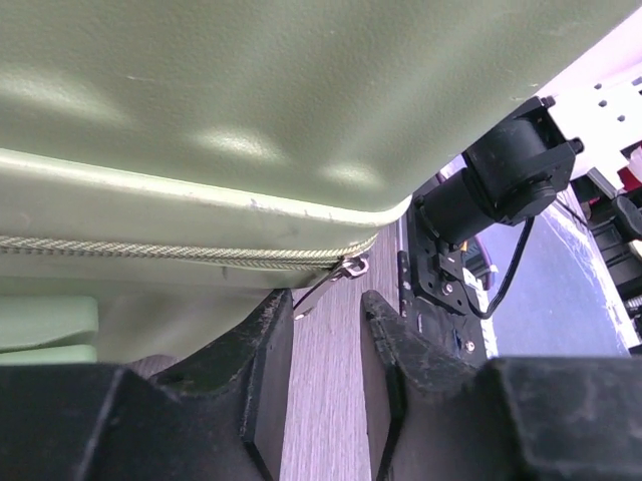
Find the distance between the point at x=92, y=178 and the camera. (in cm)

roughly 7.7 centimetres

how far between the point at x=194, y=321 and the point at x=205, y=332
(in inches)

roughly 0.8 inches

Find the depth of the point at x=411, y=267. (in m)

roughly 0.393 metres

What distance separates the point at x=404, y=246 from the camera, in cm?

roughly 40.9 centimetres

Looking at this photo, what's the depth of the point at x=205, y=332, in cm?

roughly 18.3 centimetres

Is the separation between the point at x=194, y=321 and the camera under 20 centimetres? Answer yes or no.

yes

